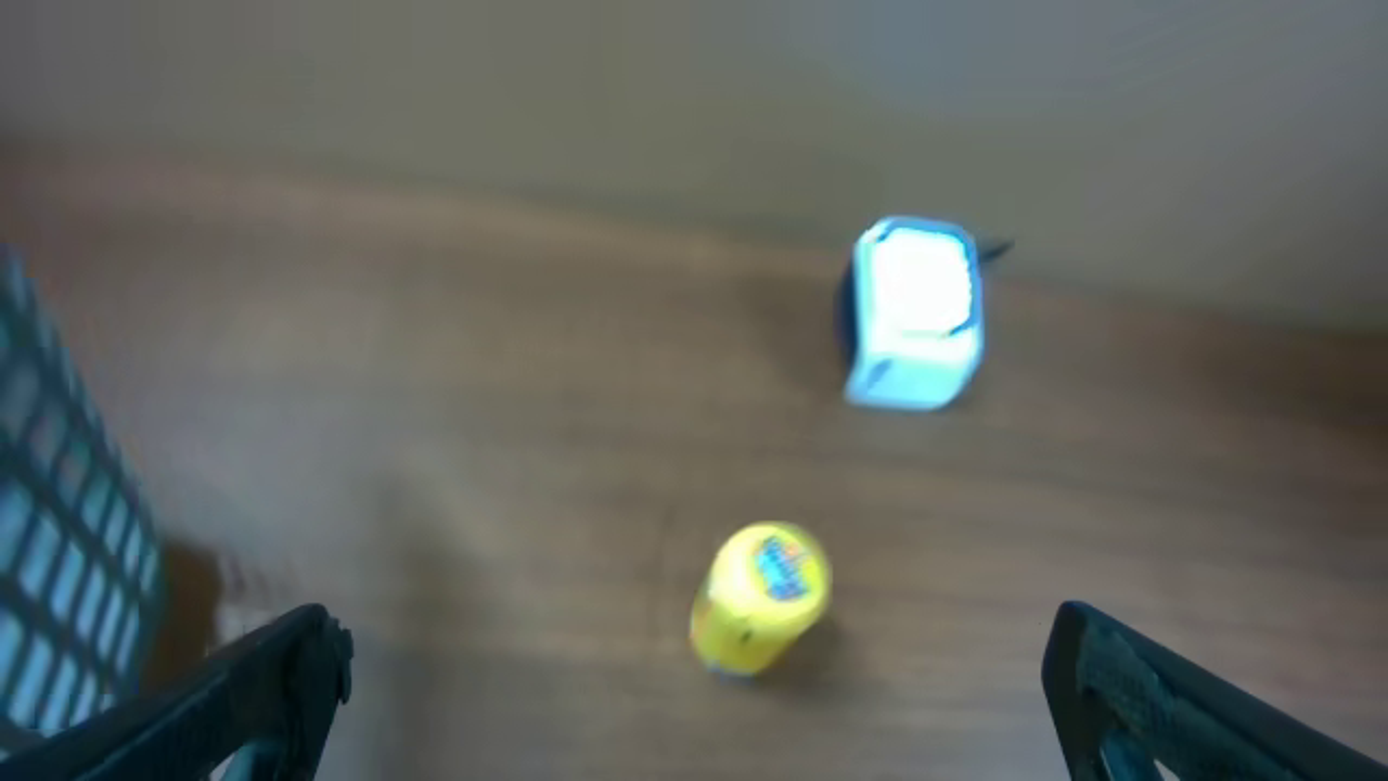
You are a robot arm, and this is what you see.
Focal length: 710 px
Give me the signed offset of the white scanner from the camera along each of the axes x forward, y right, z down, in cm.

(52.4, 16.2, -6.2)

